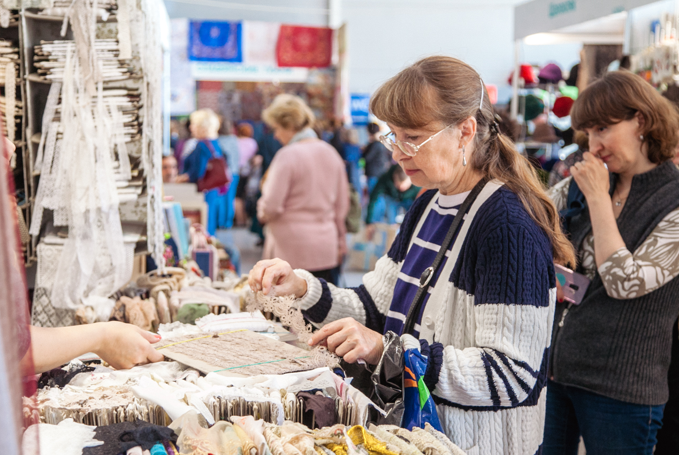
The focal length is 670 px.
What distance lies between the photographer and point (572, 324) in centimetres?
208

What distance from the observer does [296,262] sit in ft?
15.2

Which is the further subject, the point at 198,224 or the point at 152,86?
the point at 198,224

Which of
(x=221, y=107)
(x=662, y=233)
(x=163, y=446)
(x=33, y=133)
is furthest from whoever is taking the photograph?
(x=221, y=107)

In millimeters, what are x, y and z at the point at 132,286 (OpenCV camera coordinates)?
(-815, 234, 2646)

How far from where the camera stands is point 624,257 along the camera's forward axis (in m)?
1.90

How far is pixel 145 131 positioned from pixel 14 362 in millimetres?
1915

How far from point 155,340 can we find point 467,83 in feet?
3.13

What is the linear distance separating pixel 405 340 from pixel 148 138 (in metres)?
1.60

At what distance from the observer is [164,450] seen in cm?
108

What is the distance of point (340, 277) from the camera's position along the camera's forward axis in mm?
5122

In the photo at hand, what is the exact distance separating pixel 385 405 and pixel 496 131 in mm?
703

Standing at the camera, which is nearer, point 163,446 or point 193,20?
point 163,446

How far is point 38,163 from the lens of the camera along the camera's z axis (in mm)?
2423

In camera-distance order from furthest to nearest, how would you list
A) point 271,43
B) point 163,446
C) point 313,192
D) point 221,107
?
point 221,107 > point 271,43 > point 313,192 > point 163,446

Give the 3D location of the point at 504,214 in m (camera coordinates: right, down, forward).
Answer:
(0.35, -0.03, 1.40)

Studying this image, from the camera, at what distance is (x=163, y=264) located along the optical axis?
112 inches

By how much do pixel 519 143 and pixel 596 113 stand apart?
3.44m

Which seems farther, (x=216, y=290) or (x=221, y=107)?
(x=221, y=107)

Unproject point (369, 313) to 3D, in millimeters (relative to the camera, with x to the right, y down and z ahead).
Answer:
(85, 237, 1849)

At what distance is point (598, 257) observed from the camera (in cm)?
197

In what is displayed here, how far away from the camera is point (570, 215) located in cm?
225

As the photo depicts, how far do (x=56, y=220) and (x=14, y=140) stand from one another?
0.33 meters
